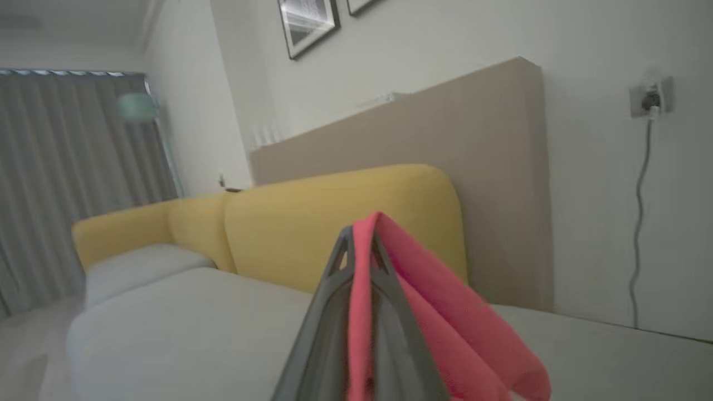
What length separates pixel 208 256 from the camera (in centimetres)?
162.2

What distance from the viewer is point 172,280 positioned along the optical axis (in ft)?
3.712

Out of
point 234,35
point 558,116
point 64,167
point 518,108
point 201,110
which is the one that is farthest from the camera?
point 64,167

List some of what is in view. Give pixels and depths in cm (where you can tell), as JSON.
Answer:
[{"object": "garment", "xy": [429, 294]}, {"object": "beige panel", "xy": [446, 128], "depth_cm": 80.3}]

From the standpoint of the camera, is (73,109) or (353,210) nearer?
(353,210)

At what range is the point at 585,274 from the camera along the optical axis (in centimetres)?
87.6

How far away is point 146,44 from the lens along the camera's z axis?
2.558 meters

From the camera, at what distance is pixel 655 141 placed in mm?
686

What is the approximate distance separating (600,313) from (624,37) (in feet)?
2.741

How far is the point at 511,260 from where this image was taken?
784 millimetres

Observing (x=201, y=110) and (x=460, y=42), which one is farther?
(x=201, y=110)

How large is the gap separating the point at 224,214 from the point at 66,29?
2.588m

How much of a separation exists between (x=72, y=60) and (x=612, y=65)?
154.71 inches

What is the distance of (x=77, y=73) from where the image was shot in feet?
8.105

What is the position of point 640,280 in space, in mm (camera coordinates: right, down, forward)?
(850, 204, 774)

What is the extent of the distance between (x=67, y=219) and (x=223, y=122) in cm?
205.6

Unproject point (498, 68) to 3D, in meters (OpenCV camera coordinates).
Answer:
(0.359, -0.367, 0.676)

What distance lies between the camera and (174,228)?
2146 mm
